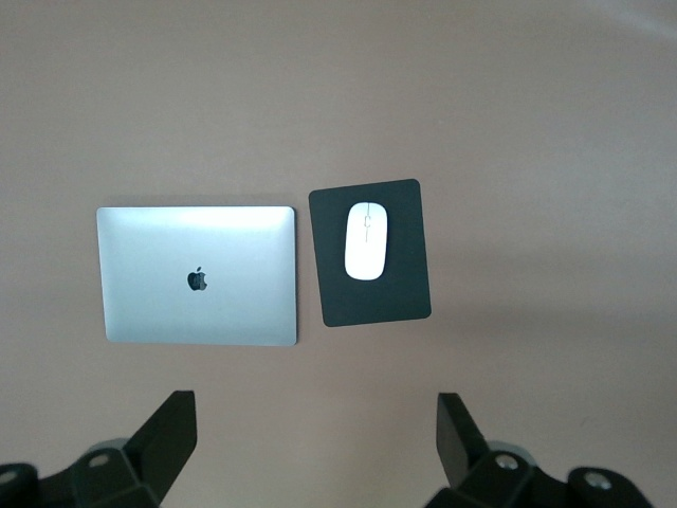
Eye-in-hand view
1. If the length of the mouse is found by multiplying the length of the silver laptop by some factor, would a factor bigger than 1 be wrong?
yes
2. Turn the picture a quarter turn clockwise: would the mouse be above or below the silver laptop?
below
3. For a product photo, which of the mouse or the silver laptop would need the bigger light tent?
the silver laptop
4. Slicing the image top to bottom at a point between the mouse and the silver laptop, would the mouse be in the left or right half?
right
